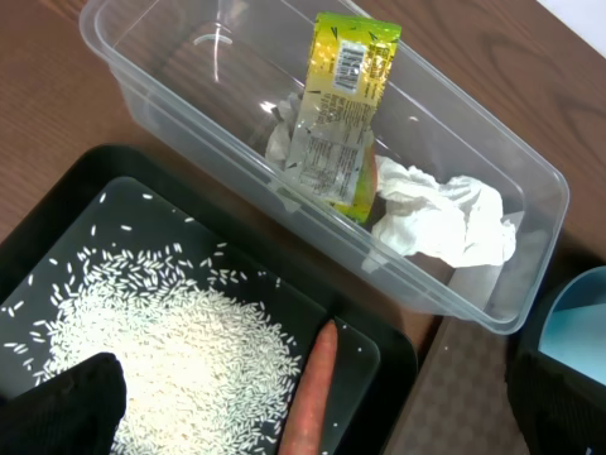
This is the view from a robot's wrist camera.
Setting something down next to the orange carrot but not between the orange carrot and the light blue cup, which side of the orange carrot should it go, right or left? left
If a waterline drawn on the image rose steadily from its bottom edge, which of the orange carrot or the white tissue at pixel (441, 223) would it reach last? the white tissue
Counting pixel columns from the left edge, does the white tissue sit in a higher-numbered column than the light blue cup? no
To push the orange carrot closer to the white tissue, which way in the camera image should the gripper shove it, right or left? right
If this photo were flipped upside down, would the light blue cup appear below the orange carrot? yes
